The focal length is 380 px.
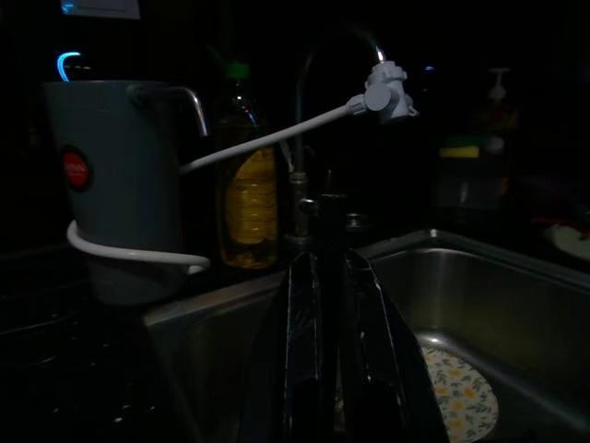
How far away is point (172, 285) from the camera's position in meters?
0.434

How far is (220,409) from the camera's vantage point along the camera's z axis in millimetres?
442

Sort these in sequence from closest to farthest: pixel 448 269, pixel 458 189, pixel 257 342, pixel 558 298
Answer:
pixel 257 342 < pixel 558 298 < pixel 448 269 < pixel 458 189

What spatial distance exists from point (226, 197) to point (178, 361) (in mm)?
211

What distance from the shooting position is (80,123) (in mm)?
350

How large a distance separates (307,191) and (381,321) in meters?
0.487

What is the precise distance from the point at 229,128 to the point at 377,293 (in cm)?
40.7

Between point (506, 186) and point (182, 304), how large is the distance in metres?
0.651

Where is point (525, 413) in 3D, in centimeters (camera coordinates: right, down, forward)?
(31.2, 26.8, 50.9)

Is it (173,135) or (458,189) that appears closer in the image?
(173,135)

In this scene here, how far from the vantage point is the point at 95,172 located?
36.2 centimetres

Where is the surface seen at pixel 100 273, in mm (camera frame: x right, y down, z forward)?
(-214, 61, 405)

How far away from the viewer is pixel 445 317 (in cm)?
61.9

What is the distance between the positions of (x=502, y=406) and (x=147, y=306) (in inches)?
19.67

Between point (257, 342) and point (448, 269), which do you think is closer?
point (257, 342)

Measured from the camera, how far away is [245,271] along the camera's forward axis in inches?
19.94

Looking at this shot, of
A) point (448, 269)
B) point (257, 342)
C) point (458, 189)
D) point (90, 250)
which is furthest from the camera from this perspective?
point (458, 189)

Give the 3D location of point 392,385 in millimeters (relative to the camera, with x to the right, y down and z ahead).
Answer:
(16, 29, 64)

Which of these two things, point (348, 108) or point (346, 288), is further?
point (348, 108)

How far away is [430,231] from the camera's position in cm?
66.8

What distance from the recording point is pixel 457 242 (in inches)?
24.86

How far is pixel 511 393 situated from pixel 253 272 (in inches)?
16.18

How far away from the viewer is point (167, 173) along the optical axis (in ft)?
1.322
